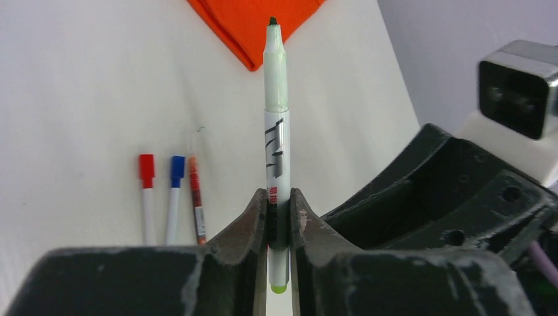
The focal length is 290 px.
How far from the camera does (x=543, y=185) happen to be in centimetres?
14.0

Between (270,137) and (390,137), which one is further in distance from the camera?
(390,137)

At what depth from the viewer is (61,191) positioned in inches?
9.42

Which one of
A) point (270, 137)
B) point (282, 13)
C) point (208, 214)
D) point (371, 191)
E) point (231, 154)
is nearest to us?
point (270, 137)

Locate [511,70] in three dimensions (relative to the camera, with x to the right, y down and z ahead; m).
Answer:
(0.117, -0.045, 0.145)

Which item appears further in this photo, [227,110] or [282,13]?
[282,13]

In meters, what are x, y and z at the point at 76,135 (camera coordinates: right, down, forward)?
(-0.187, -0.021, 0.254)

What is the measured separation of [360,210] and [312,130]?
0.886 ft

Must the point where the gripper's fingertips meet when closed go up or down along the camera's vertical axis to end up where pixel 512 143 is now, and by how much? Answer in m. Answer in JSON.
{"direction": "up", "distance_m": 0.027}

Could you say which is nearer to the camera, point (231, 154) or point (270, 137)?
point (270, 137)

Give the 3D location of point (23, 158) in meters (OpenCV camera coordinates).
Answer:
(-0.212, -0.001, 0.230)

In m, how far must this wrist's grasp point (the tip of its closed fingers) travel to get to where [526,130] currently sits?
0.14

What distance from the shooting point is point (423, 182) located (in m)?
0.18

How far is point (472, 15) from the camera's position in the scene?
0.58 metres

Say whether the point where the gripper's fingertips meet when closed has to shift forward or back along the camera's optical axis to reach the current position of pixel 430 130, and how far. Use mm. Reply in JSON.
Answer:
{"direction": "forward", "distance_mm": 31}

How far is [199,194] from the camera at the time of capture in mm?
303

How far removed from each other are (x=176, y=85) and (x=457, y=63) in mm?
605

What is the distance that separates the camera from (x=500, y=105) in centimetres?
16.1

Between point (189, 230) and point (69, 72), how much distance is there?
18.8 centimetres

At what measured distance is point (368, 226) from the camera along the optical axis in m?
0.18

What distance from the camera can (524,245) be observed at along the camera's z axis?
0.14 meters

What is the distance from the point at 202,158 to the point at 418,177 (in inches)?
8.93

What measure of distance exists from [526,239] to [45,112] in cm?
35.3

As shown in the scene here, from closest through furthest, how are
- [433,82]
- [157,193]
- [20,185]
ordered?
[20,185] < [157,193] < [433,82]

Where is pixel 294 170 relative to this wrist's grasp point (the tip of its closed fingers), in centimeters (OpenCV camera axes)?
(1.7, -0.3, 24.5)

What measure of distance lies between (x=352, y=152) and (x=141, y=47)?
1.106 ft

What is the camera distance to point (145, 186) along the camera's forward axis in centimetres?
27.2
